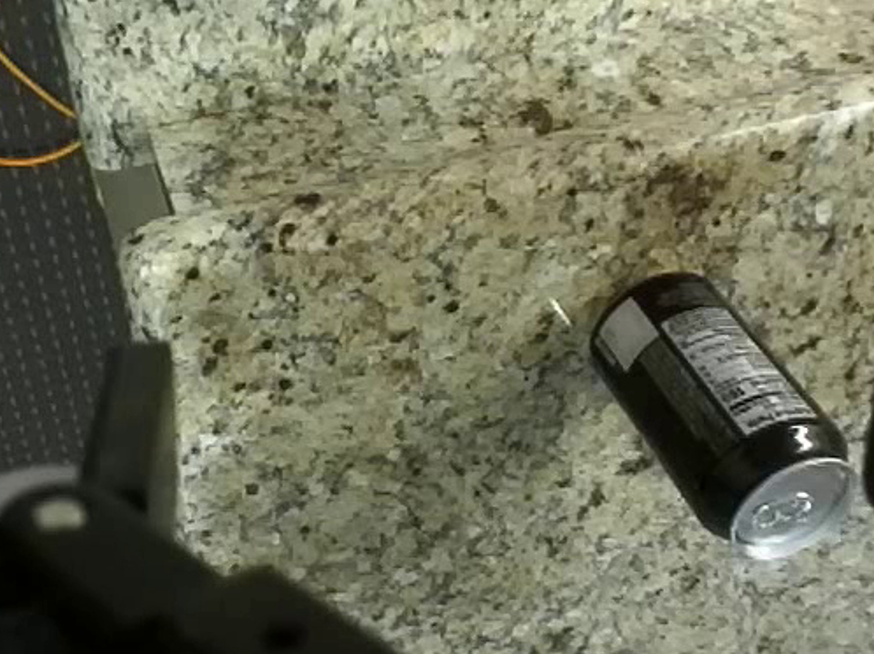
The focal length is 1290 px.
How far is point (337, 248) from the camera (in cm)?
51.6
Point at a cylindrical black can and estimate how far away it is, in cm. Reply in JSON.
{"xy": [746, 442], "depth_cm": 49.5}
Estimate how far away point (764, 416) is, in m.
0.499
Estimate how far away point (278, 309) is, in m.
0.524
